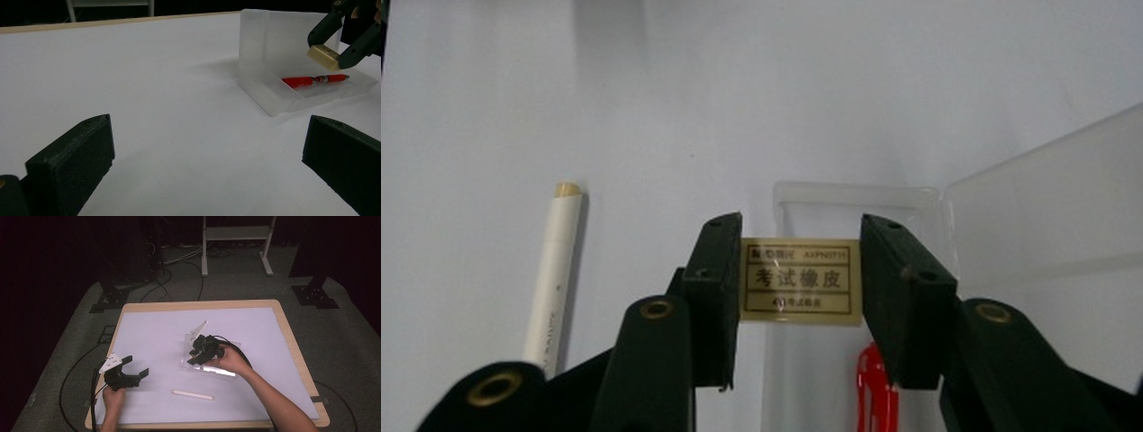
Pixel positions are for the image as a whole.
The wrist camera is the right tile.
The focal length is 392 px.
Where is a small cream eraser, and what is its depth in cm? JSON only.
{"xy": [800, 288], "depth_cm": 8.4}
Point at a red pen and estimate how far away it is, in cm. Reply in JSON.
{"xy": [872, 393], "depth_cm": 15.1}
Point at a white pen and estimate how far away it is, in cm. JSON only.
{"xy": [554, 271], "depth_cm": 16.7}
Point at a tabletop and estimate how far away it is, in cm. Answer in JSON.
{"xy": [649, 89], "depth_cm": 20.9}
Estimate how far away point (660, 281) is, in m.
0.175
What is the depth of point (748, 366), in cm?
16.3
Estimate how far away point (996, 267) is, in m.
0.173
